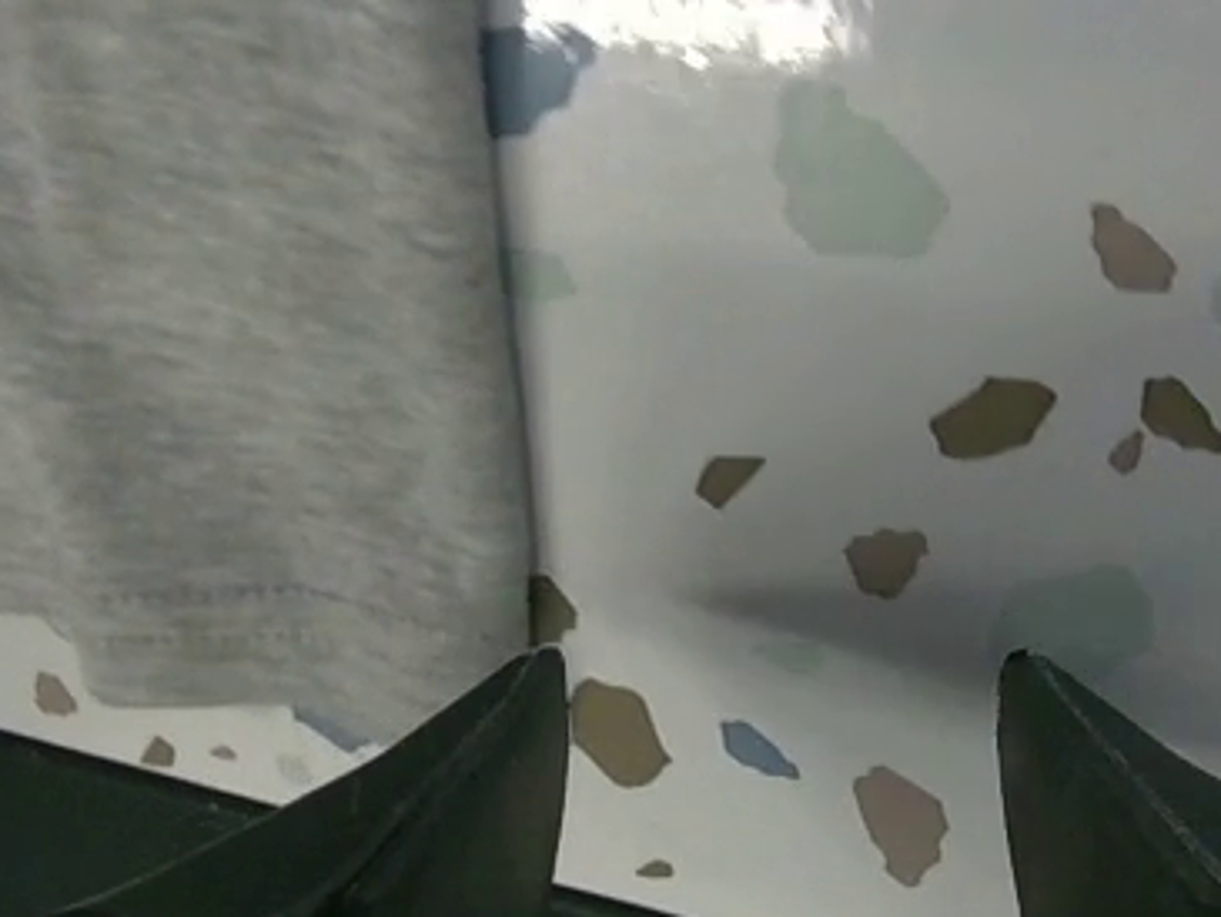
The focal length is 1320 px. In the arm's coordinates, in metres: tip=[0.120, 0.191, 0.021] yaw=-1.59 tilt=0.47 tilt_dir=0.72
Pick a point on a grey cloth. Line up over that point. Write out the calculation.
Grey cloth: pixel (102, 316)
Where the gripper would land: (817, 624)
Offset right in the picture: about -0.097 m
Offset up in the picture: about 0.029 m
Picture right, in the arm's axes = (cos(yaw), sin(yaw)) = (cos(-1.59), sin(-1.59)) = (-0.019, -1.000)
Picture up, in the arm's axes = (-sin(yaw), cos(yaw)) = (1.000, -0.019)
Move = offset right * picture right + offset up * picture up = -0.097 * (-0.019, -1.000) + 0.029 * (1.000, -0.019) = (0.031, 0.096) m
Goal = tip + move = (0.120, 0.191) + (0.031, 0.096) = (0.151, 0.287) m
Distance to move = sqrt(0.031^2 + 0.096^2) = 0.101 m
Lined up before the move (within 0.02 m)? 0.101 >= 0.02, so no
